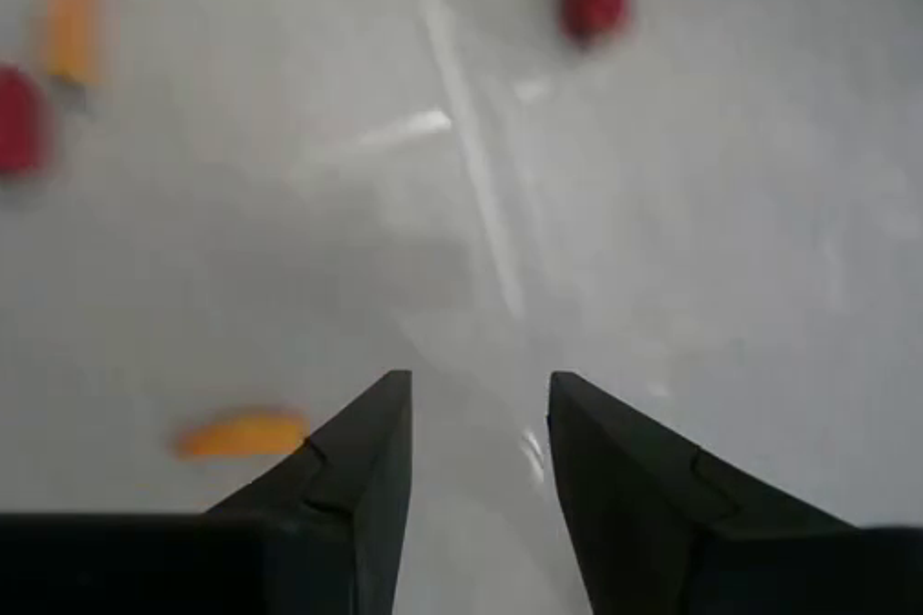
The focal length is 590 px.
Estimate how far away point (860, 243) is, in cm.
27.6
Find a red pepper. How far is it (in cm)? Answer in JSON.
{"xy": [0, 119], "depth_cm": 20.1}
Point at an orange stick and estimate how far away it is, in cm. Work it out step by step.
Pixel: (241, 437)
Endpoints: (240, 409), (240, 457)
Size in pixels = 457 - 409 = 48 px
Real size ≈ 2.0 cm
Distance = focal length × real size / size in pixels = 590 × 2.0 / 48 = 24.6 cm
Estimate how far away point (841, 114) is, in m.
0.266
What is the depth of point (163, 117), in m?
0.225
